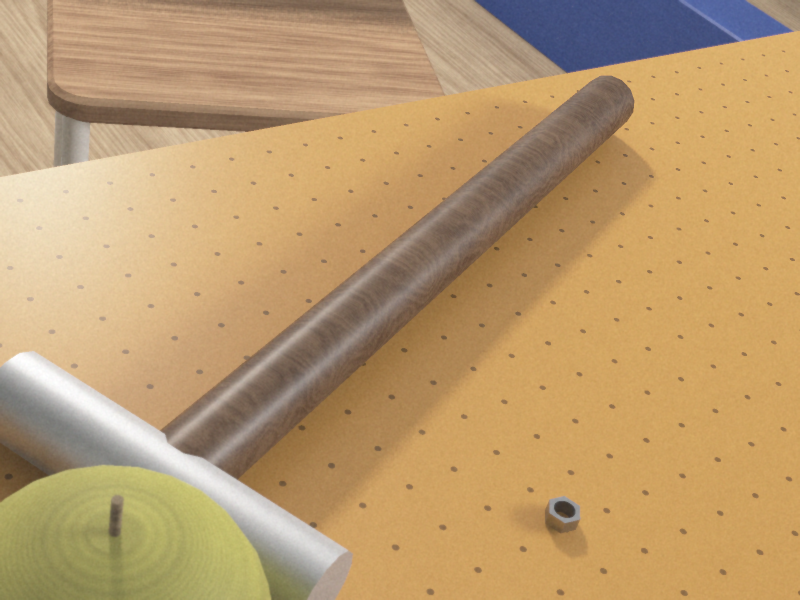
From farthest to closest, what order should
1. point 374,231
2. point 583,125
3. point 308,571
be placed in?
point 583,125
point 374,231
point 308,571

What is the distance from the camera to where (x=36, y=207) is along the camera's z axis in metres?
0.45

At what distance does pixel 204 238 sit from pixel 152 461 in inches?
5.45

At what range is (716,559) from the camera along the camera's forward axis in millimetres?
380

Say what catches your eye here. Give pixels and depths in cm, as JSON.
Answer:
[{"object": "nut", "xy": [564, 508], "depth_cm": 38.0}]

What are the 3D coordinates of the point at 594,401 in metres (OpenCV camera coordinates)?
(0.067, 0.035, 0.425)

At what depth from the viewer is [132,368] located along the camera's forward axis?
0.39 meters

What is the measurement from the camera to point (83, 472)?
27.5cm

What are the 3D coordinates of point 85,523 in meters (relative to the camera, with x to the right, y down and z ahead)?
(-0.065, 0.046, 0.257)

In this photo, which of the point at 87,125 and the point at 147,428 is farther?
the point at 87,125

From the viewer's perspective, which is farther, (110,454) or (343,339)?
(343,339)

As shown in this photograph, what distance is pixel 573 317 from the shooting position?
460 millimetres

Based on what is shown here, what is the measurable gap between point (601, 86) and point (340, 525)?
27.3 cm

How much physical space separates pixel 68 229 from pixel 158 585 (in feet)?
0.71

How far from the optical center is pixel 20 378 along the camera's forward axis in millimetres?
344

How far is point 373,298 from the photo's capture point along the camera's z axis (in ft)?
1.33

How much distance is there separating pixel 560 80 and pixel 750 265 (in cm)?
14.8

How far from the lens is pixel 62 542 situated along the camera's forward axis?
253 millimetres
